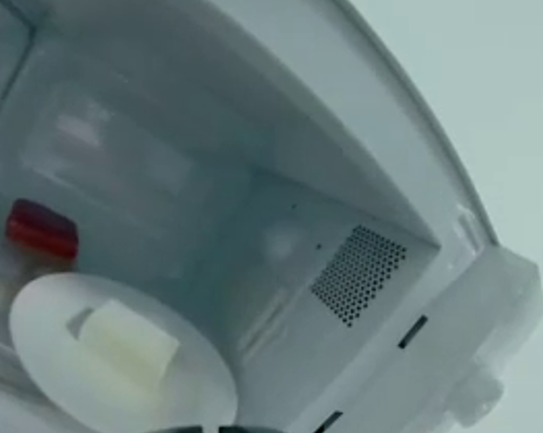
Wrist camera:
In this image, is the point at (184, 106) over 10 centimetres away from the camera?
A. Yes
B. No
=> A.
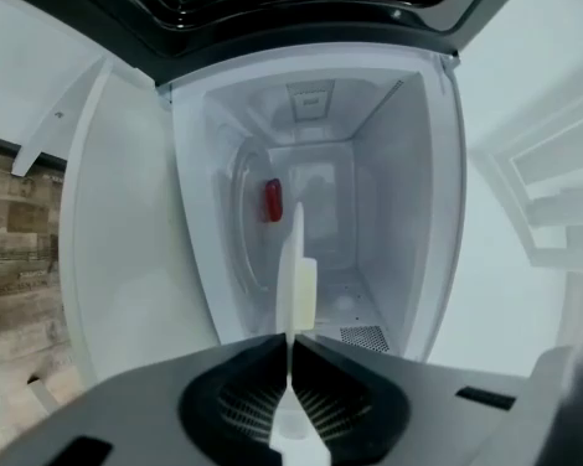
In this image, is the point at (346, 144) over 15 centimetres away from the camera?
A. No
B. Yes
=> B.
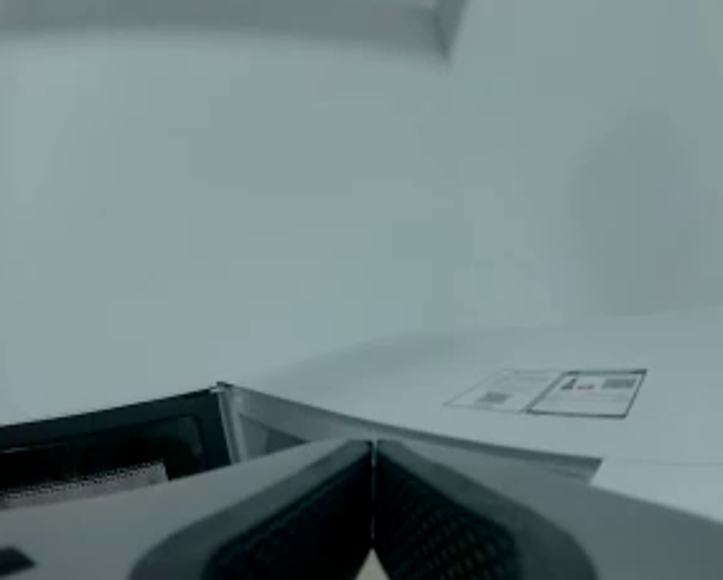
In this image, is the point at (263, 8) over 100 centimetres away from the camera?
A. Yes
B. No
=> B.
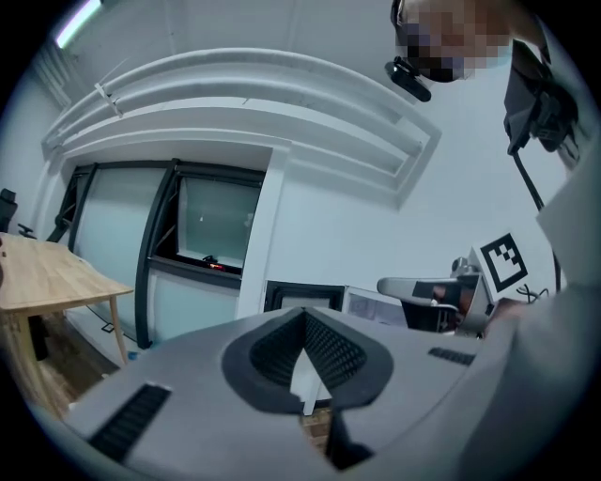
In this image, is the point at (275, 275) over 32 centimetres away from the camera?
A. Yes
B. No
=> A.
